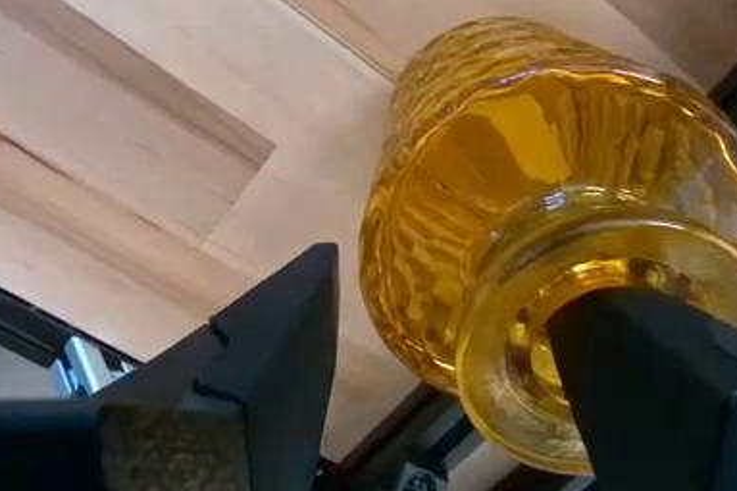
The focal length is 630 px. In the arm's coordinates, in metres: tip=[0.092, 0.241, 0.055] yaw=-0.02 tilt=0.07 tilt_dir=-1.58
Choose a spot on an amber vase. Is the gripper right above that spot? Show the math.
Amber vase: at (535, 180)
Spot straight below the gripper: (453, 265)
Gap right in the image ≈ 0.012 m
Gap up in the image ≈ 0.019 m
Image right, in the arm's axes = (cos(yaw), sin(yaw)) = (cos(-0.02), sin(-0.02)) = (1.000, -0.020)
Image up, in the arm's axes = (-sin(yaw), cos(yaw)) = (0.020, 1.000)
Move = gap right · image right + gap up · image up = 0.012 · (1.000, -0.020) + 0.019 · (0.020, 1.000) = (0.012, 0.019) m
New position = tip + move = (0.092, 0.241) + (0.012, 0.019) = (0.104, 0.260) m
Distance to move = √(0.012² + 0.019²) = 0.022 m
Lined up (within 0.02 m)? 0.022 ≥ 0.02, so no
